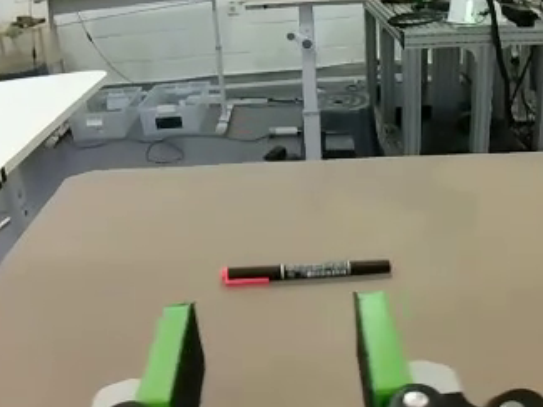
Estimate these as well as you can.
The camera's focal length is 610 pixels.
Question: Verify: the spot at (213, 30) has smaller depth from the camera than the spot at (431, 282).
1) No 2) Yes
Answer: 1

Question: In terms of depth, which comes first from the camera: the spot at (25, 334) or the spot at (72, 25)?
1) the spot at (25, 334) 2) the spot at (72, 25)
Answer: 1

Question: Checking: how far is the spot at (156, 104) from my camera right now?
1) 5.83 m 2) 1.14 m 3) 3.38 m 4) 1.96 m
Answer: 3

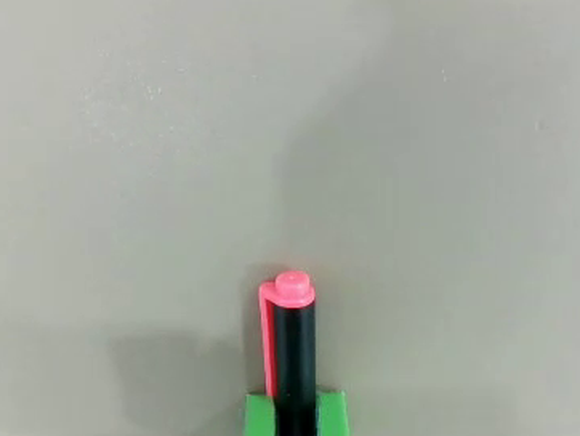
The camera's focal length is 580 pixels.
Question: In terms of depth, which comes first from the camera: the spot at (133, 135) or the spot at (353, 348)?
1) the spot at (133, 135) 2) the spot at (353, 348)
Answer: 1

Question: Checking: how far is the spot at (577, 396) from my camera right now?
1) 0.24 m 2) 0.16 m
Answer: 2

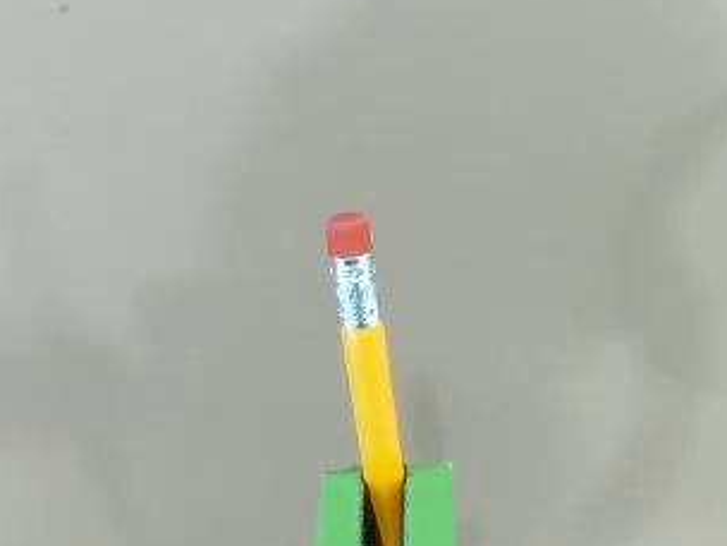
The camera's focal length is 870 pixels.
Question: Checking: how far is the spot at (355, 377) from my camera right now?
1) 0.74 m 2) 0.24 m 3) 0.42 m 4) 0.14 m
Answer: 4

